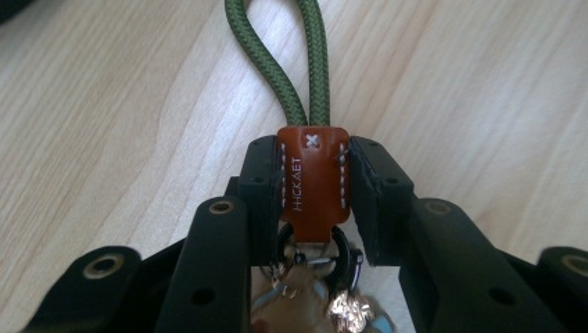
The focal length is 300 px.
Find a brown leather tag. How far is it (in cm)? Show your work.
Pixel: (311, 144)
Edges: (313, 126), (313, 242)
Size in pixels = 242 - 126 = 116 px
Physical size: about 3.6 cm
Depth = focal length * physical size / size in pixels = 300 * 3.6 / 116 = 9.3 cm
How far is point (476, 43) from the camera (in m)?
0.12
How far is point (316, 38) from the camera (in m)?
0.10
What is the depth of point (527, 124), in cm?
11.9
